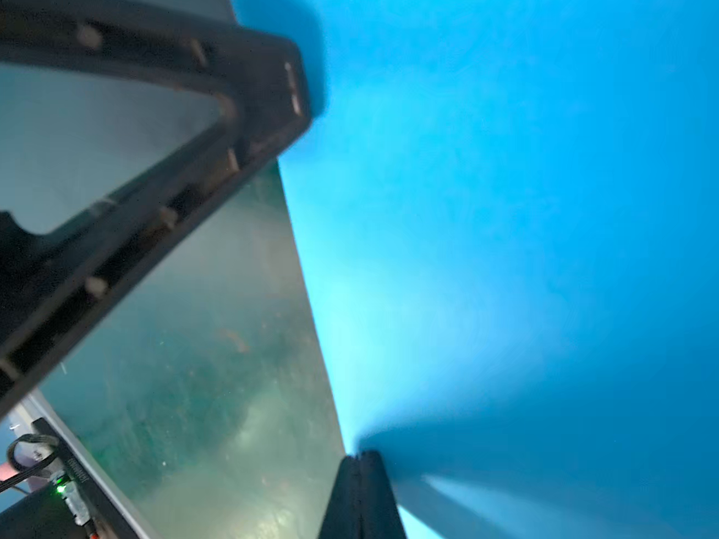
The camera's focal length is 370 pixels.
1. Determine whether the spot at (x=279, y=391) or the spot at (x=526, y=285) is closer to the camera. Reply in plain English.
The spot at (x=526, y=285) is closer.
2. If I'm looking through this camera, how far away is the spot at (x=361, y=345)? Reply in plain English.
It's roughly 8.4 cm from the lens.
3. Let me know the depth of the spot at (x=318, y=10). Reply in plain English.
6.1 cm from the camera.
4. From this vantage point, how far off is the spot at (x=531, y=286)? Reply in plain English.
Maybe 5.9 cm.
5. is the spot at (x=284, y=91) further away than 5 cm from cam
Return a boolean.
true
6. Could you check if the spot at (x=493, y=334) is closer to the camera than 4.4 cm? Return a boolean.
false
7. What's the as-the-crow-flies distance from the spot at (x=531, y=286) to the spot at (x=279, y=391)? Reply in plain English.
It comes to 8.3 cm.
